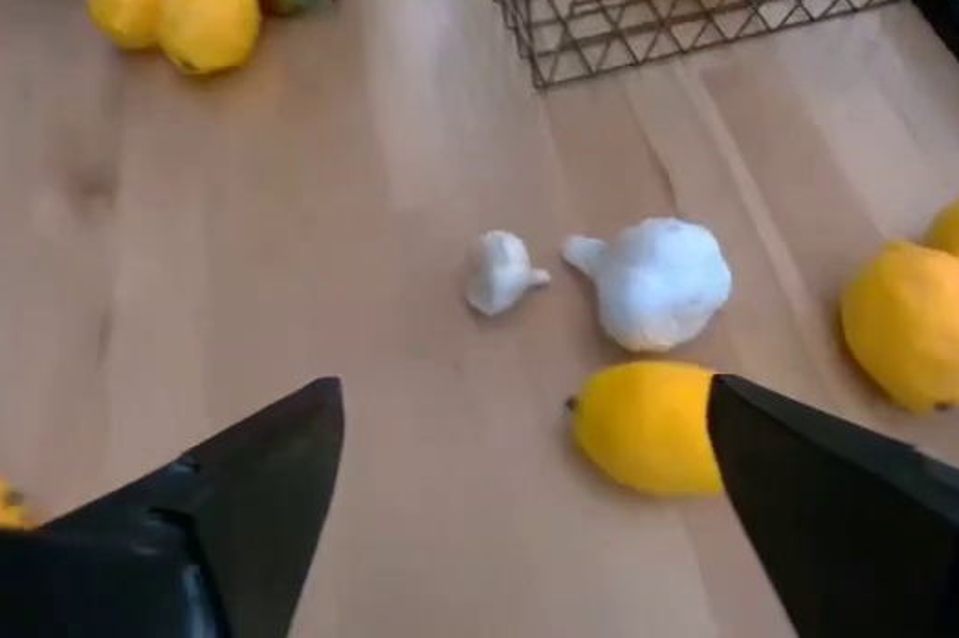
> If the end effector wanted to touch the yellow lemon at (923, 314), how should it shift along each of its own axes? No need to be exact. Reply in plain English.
The gripper should go 7in to the right, 1in down and 5in forward.
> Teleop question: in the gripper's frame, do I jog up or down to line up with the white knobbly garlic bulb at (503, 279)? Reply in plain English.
You'd move down.
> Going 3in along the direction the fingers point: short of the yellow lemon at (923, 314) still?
yes
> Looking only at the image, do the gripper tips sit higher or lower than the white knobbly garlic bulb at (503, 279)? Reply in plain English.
The gripper tips are lower in the image.
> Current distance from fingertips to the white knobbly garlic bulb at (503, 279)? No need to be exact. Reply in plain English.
6in from the fingertips.
